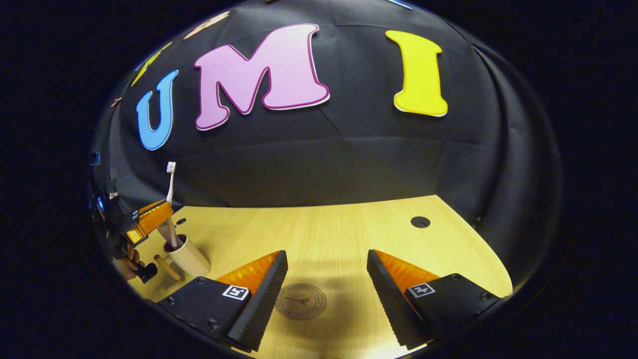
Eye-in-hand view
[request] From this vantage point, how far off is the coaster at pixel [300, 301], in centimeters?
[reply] 19.5 centimeters or so.
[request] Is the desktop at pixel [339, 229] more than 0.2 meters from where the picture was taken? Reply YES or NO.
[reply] YES.
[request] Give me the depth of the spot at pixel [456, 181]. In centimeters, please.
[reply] About 40.0 centimeters from the camera.
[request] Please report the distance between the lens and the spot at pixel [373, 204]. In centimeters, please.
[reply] Somewhere near 46.6 centimeters.
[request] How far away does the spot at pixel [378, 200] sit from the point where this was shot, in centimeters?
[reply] 47.5 centimeters from the camera.
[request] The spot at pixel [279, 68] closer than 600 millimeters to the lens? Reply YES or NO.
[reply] YES.
